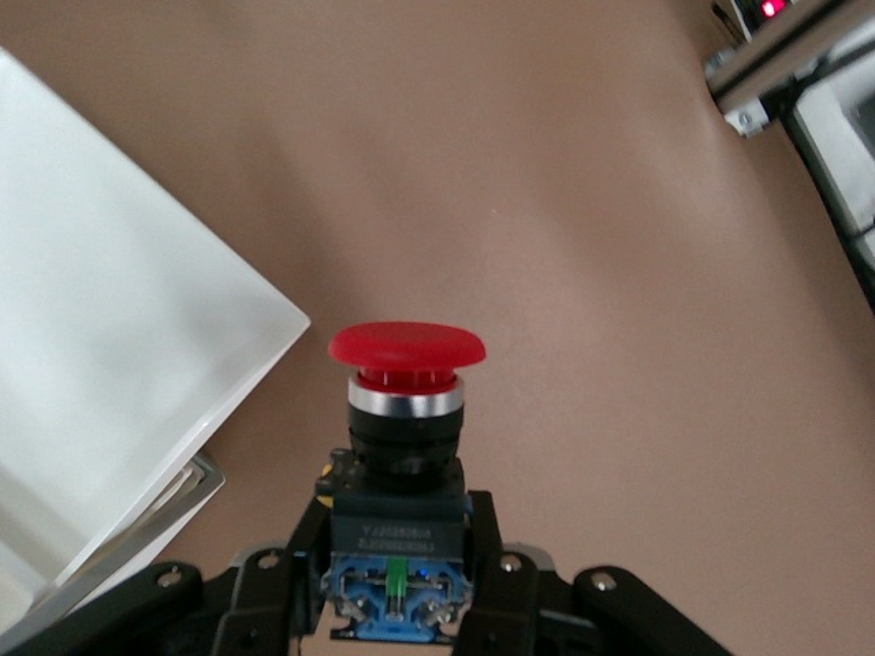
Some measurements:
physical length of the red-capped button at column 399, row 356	4 cm
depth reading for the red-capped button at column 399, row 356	12 cm
